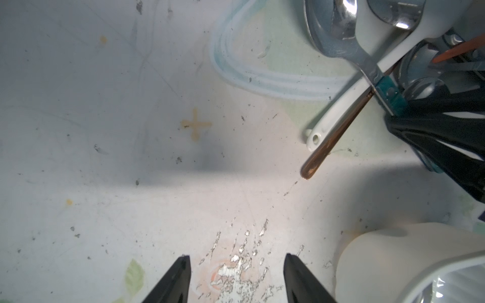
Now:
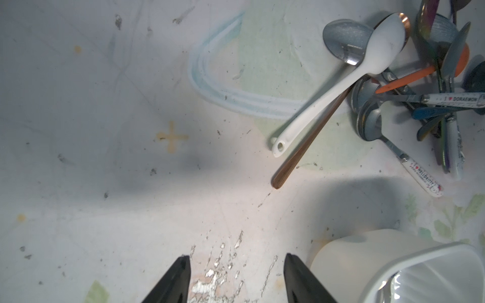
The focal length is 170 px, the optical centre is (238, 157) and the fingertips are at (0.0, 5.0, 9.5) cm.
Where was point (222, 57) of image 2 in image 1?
[246, 34]
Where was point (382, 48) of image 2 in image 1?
[445, 3]
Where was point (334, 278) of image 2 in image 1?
[367, 273]
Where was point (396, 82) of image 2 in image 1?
[462, 46]
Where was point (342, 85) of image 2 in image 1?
[391, 57]
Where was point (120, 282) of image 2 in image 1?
[154, 262]
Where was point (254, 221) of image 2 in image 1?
[280, 210]
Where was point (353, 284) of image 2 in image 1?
[391, 283]
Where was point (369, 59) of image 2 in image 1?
[427, 19]
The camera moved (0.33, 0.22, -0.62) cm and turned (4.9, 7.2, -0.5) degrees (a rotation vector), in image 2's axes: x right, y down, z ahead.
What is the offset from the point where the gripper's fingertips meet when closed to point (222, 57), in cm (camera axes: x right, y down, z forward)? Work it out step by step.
In image 1: (246, 34)
Lens distortion: small
Corrected for the turn = (246, 34) rotated by (-4.9, -7.2, 0.5) degrees = (226, 55)
Disparity in x = 226 − 222 = 4 px, too small to triangulate
Depth ≈ 14.4 cm
Right of the camera ≈ -1.3 cm
Down from the camera ≈ -8.0 cm
Offset = (right, down, depth) − fingertips = (-1.3, -8.0, 14.4) − (0.0, 5.0, 9.5) = (-1.3, -13.0, 4.9) cm
Between the fingers? no
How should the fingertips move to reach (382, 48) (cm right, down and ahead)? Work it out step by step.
In image 1: (445, 3)
Lens distortion: small
Corrected for the turn = (445, 3) rotated by (-4.9, -7.2, 0.5) degrees = (389, 45)
Disparity in x = 389 − 382 = 7 px, too small to triangulate
Depth ≈ 15.9 cm
Right of the camera ≈ 13.5 cm
Down from the camera ≈ -9.6 cm
Offset = (right, down, depth) − fingertips = (13.5, -9.6, 15.9) − (0.0, 5.0, 9.5) = (13.5, -14.6, 6.4) cm
Between the fingers? no
